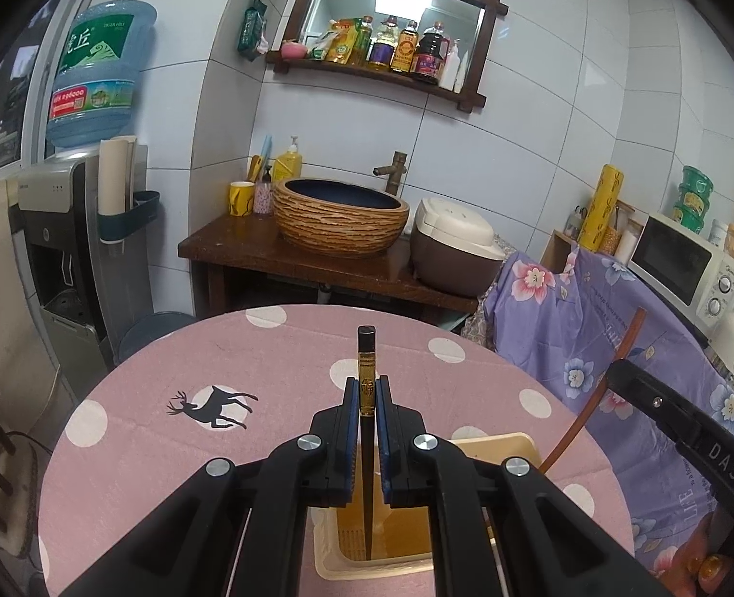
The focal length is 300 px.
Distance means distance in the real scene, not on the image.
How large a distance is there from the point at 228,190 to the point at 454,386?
35.14 inches

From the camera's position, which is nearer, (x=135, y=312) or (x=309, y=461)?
(x=309, y=461)

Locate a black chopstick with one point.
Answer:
[366,450]

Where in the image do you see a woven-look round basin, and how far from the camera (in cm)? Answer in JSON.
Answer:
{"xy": [340, 223], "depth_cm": 65.9}

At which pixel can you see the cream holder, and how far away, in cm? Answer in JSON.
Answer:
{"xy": [492, 445], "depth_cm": 18.1}

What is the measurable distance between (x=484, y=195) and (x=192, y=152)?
99.6 cm

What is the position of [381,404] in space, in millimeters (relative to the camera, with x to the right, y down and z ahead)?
(5, 37, 98)

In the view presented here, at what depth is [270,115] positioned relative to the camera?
2.869 ft

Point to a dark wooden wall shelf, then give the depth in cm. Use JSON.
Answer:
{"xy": [386, 76], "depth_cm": 75.7}

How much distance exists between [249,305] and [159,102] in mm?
667

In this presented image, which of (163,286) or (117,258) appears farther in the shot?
(163,286)

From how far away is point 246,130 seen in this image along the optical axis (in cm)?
85.3

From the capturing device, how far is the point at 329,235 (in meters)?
0.679

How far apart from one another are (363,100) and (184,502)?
1.099m

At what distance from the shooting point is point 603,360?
2.248ft

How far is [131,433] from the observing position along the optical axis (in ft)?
0.739

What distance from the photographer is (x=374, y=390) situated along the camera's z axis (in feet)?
0.369

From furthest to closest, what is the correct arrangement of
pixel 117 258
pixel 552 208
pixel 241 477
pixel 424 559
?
1. pixel 552 208
2. pixel 117 258
3. pixel 424 559
4. pixel 241 477

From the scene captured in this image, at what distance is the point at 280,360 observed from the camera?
1.294 ft

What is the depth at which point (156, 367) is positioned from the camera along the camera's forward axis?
0.317 meters

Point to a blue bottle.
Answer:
(97, 74)

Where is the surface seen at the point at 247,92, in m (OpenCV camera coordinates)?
(-0.388, -0.681, 0.739)

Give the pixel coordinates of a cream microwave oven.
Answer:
(685,266)
